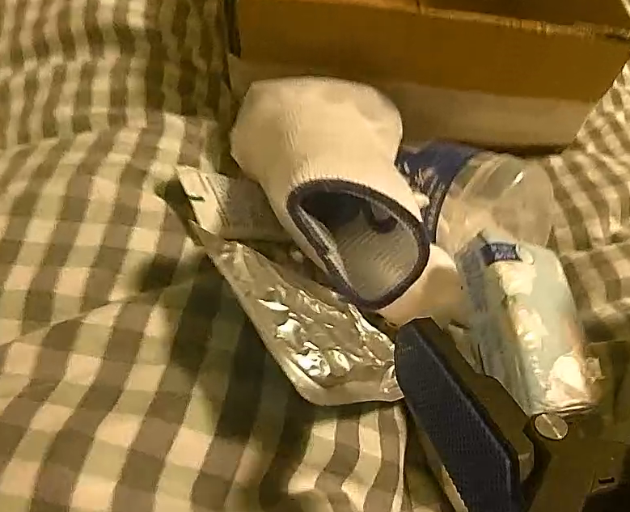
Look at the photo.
sensor-to-pixel <365, 361> distance ... 14.6 centimeters
greater camera distance (pixel <60, 507>, pixel <145, 29>) ... pixel <145, 29>
farther from viewpoint pixel <527, 6> vs pixel <604, 226> ... pixel <527, 6>
pixel <25, 113> depth ... 21.8 centimeters
pixel <146, 242> z-depth ... 15.8 centimeters
pixel <365, 361> ↔ pixel <60, 507> distance ... 9.2 centimeters
